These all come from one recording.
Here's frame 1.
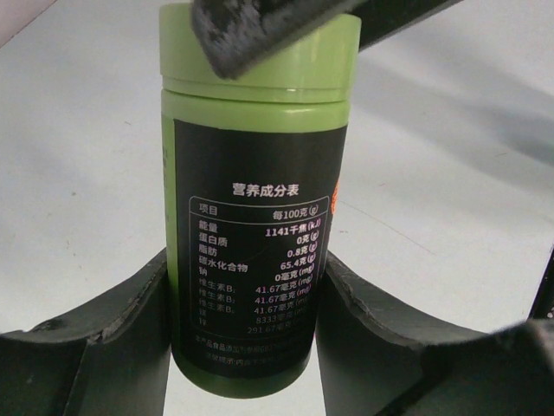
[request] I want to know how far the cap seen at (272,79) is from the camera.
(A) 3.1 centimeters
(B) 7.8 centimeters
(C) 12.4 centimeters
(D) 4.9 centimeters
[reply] B
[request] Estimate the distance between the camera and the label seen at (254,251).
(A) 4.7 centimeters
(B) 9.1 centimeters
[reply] B
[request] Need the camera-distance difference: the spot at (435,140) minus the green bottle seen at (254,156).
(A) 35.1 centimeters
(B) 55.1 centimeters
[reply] A
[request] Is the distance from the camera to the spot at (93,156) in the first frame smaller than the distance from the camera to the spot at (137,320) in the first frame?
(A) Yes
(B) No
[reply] B
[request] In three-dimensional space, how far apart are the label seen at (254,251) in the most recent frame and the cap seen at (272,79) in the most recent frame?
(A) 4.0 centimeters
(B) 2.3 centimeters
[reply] A
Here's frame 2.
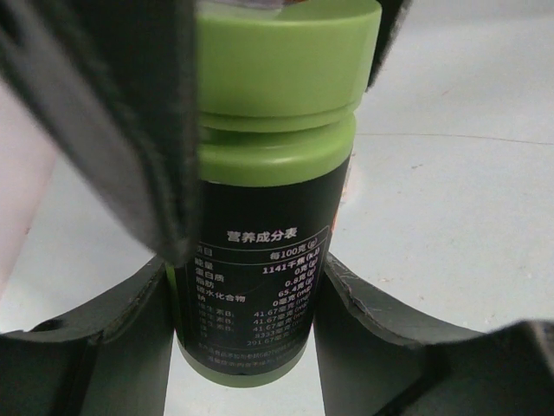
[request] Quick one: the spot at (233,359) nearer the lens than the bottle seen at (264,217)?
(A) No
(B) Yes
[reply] A
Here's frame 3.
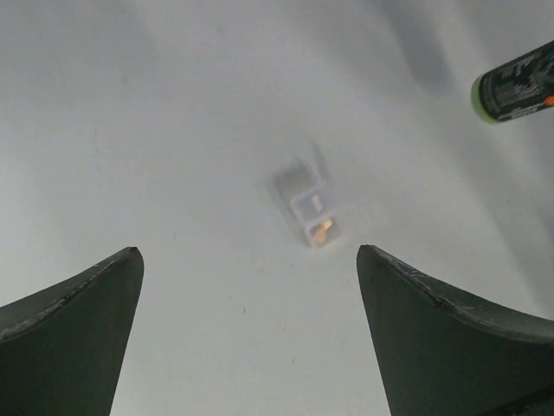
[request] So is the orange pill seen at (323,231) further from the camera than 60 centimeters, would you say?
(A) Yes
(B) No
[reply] B
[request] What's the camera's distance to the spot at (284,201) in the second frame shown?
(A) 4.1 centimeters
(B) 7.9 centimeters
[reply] B
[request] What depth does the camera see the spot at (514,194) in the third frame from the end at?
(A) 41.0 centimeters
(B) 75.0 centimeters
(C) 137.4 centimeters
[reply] A
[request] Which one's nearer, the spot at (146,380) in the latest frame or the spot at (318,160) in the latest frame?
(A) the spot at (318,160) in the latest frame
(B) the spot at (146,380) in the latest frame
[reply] B
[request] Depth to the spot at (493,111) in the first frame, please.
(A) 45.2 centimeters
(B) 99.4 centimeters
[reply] A
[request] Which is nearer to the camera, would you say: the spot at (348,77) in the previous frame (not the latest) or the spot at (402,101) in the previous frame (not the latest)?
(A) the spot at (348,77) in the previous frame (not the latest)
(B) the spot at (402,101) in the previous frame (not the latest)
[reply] A
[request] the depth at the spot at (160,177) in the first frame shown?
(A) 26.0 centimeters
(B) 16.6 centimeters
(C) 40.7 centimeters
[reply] C
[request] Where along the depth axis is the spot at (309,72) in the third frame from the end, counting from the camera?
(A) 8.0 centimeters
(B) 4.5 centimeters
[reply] A
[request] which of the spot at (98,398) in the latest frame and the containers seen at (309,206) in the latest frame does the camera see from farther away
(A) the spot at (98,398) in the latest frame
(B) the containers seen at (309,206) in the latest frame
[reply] B
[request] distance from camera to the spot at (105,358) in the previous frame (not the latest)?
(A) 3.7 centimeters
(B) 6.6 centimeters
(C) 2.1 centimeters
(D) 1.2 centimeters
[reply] B
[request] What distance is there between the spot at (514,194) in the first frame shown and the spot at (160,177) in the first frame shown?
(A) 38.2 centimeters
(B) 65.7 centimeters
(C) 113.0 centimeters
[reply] A
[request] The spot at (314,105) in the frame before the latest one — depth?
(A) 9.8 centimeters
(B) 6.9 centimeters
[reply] B
